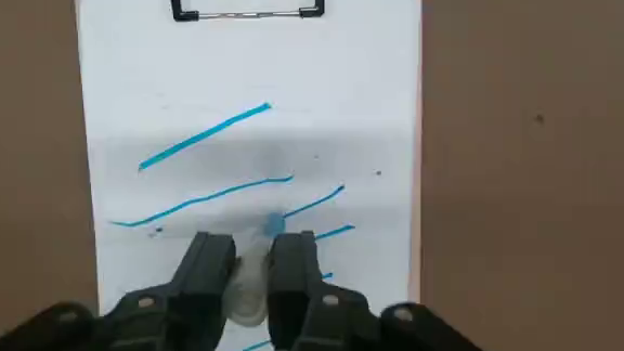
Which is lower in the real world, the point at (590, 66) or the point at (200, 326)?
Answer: The point at (590, 66)
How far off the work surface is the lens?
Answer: Approximately 27.7 centimeters
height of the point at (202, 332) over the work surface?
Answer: Approximately 17.6 centimeters
